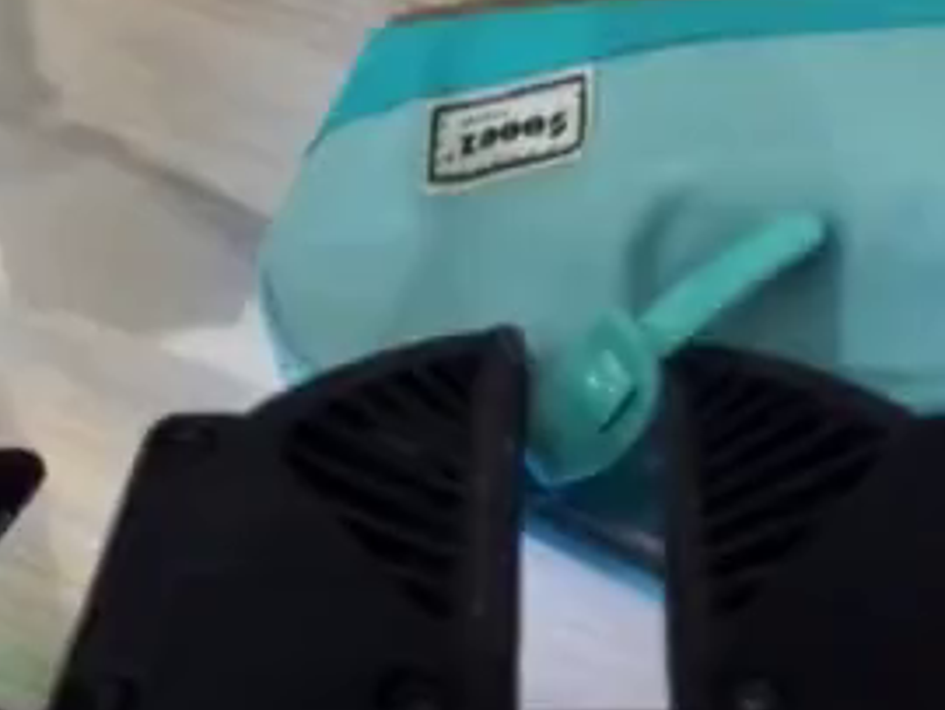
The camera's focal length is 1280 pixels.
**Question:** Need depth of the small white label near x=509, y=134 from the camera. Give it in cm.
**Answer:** Close to 23.3 centimetres.

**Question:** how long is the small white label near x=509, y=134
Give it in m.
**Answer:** Best guess, 0.032 metres.

